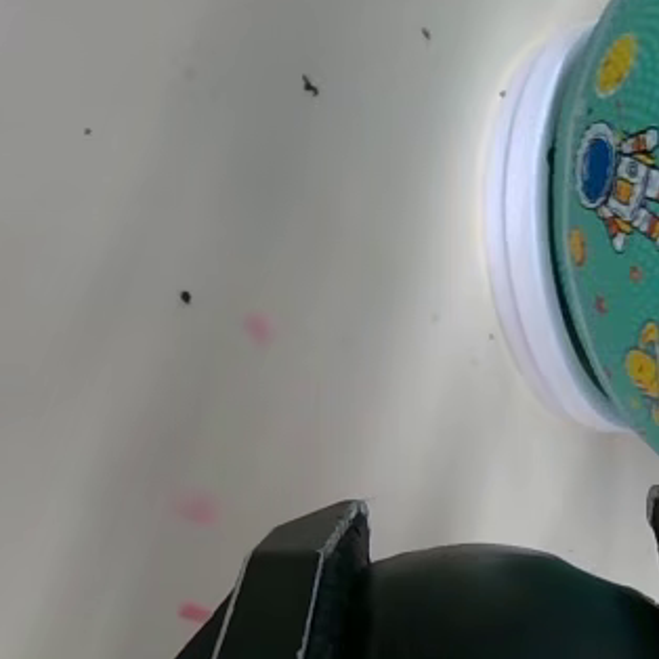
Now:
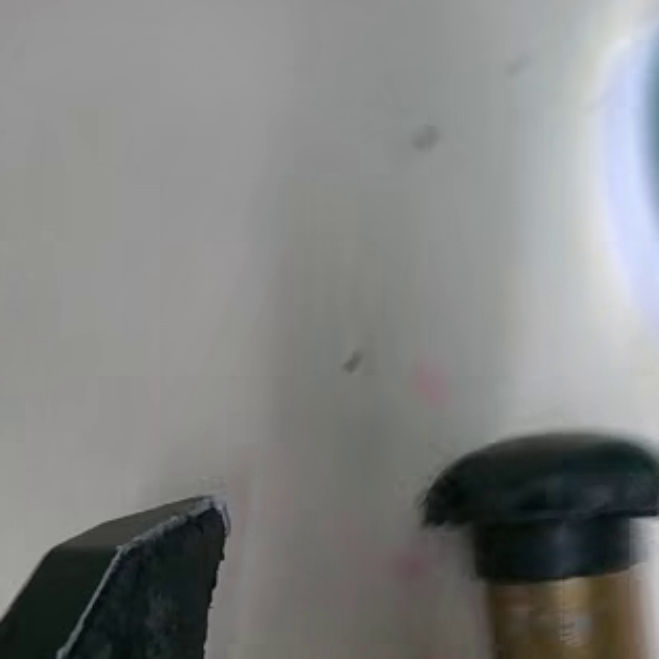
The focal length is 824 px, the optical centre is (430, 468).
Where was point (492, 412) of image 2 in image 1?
[335, 353]
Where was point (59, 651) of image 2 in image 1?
on the gripper
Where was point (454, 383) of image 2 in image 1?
[302, 315]
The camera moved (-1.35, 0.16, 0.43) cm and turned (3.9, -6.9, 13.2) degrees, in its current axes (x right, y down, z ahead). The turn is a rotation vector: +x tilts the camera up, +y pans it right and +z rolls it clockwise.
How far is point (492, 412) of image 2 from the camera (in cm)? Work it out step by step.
Same point in image 1: (335, 353)
Lens distortion: small
Without the rotation = (335, 353) rotated by (-3.9, 6.9, -13.2) degrees = (417, 423)
Parallax in x = 417 - 492 = -75 px
Pixels from centre = 417 - 430 = -13 px
Depth = (focal length * move right - pixels from centre * move ahead) / parallax = (824 * (-1.35) - (-13) * 0.43) / (-75) = (-1112.4 - (-5.59)) / (-75) = -1106.81 / (-75) = 14.8 cm
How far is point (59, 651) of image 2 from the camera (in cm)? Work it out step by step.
Same point in image 1: it moves with the camera, so can't triangulate
Depth ≈ 6.2 cm
